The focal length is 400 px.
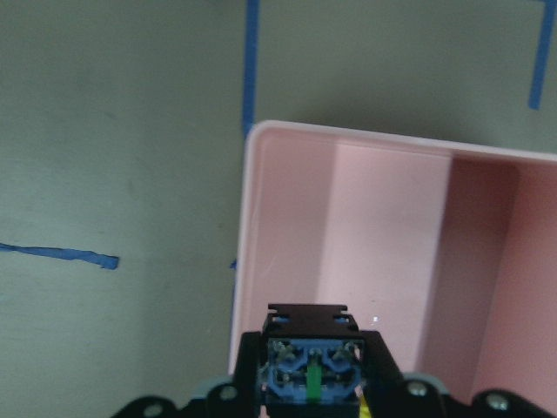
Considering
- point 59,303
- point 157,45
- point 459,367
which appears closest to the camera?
point 157,45

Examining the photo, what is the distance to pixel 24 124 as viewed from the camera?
31.8 centimetres

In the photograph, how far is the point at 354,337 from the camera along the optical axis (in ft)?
0.462

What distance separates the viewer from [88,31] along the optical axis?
1.004 feet

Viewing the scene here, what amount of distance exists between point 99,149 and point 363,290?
0.251m

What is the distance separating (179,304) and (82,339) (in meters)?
0.092

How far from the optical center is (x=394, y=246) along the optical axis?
35.0 centimetres

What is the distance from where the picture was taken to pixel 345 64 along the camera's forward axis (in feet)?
1.050

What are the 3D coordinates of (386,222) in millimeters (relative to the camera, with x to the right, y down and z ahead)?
(92, 10, 345)

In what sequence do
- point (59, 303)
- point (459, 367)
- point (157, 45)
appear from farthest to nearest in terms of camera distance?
point (459, 367) → point (59, 303) → point (157, 45)

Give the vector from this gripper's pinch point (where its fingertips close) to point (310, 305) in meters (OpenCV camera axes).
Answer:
(0.001, -0.018, 0.008)

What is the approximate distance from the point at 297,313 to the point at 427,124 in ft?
0.774

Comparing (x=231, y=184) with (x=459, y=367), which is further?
(x=459, y=367)

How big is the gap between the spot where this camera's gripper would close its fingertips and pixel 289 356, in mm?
25

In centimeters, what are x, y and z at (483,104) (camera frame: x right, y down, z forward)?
(16.8, -8.7, 33.2)

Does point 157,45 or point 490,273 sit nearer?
point 157,45

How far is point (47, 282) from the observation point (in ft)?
1.129

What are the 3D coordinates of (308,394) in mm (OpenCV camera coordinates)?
(10, 63, 138)

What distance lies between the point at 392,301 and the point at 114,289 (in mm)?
243

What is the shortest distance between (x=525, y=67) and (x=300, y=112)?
187 mm

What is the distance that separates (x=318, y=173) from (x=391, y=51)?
0.366 ft

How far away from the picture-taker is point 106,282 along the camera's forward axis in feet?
1.137

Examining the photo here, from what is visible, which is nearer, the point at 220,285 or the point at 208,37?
the point at 208,37

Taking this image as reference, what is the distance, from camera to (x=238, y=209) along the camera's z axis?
0.339 metres

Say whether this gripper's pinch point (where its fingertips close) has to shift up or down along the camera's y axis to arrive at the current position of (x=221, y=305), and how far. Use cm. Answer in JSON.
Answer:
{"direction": "down", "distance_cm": 2.5}

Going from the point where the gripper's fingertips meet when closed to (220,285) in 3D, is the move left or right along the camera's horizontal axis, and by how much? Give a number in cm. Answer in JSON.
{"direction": "left", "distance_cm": 6.4}

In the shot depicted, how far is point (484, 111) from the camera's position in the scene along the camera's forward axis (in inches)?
13.10
